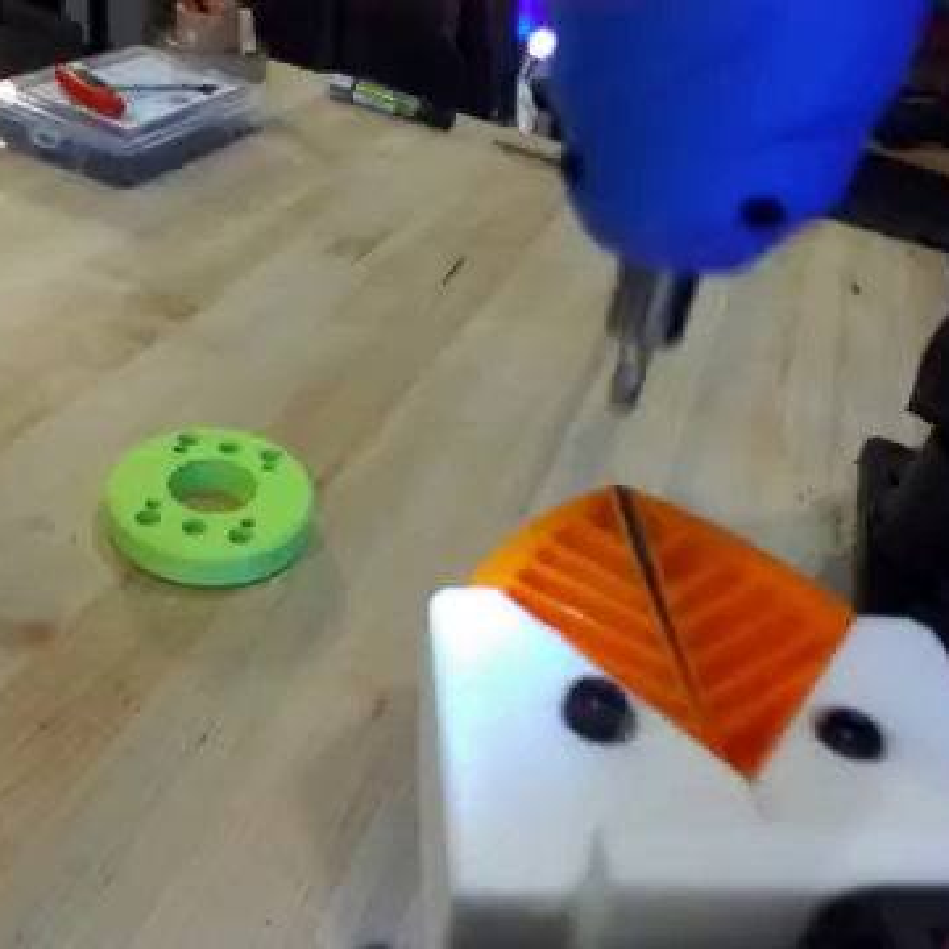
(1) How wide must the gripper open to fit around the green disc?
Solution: 3.4 inches.
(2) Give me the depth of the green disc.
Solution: 16.9 inches.
